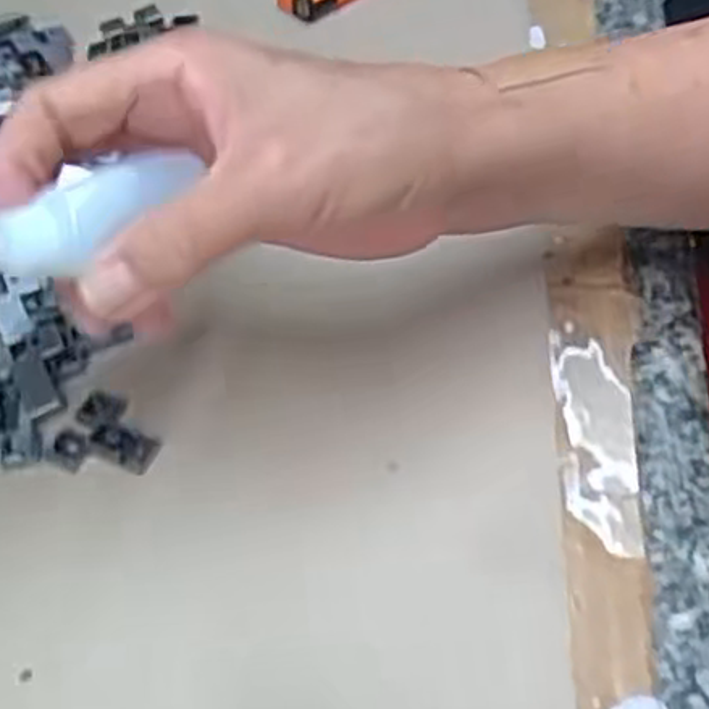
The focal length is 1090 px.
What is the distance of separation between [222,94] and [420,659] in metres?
0.156

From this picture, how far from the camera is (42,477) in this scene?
327 mm

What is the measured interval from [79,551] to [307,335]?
99 mm

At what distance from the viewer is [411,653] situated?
29.5 centimetres

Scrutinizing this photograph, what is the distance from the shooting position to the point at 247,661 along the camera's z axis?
0.294 meters

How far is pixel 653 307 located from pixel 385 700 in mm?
165

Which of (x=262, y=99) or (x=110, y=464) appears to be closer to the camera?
(x=262, y=99)

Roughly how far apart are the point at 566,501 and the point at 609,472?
1.7cm

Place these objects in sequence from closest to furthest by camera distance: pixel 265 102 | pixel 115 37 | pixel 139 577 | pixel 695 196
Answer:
pixel 265 102, pixel 139 577, pixel 695 196, pixel 115 37

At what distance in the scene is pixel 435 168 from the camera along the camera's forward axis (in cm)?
28.7

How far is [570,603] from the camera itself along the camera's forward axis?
301 millimetres

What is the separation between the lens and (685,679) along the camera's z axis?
296mm

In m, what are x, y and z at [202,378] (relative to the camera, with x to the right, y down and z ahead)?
(-0.048, 0.007, 0.343)

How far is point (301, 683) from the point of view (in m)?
0.290

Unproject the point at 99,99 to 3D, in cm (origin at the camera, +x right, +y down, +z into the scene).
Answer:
(-6.8, -6.8, 28.3)

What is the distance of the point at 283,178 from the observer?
0.894 ft

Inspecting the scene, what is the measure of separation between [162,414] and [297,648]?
0.083 metres

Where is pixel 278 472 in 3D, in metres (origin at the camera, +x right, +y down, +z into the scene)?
(-0.023, 0.034, 0.326)

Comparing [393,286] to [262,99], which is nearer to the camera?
[262,99]

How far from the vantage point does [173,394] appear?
0.340 metres

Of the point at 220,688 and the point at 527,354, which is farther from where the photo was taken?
the point at 527,354

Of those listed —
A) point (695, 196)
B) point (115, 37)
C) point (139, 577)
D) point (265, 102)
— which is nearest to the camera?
point (265, 102)

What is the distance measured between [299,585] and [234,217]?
0.342 feet
